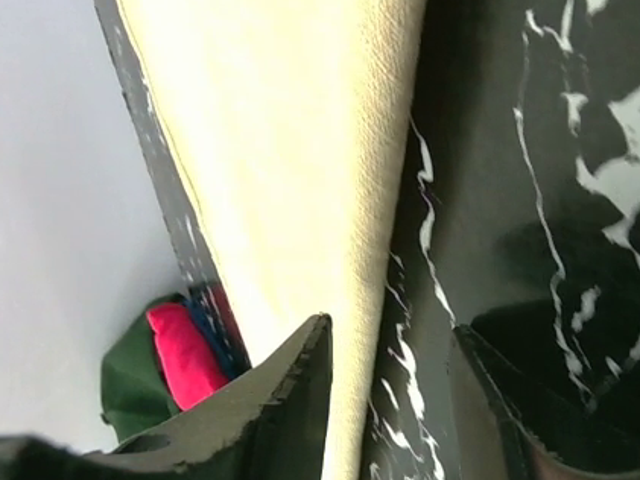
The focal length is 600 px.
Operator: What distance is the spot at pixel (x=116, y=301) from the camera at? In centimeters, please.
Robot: Approximately 63.6 centimeters.
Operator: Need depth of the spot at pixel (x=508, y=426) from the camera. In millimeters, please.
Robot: Estimated at 79 millimeters.
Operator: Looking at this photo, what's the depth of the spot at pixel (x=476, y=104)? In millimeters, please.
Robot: It's about 111 millimeters away.
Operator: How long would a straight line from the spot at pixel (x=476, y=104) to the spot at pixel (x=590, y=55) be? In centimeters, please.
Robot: Close to 2.9 centimeters.
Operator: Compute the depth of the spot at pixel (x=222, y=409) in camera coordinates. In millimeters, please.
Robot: The camera is 91 millimeters from the spot at pixel (x=222, y=409).
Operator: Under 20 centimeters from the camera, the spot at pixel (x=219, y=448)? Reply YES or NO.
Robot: YES.
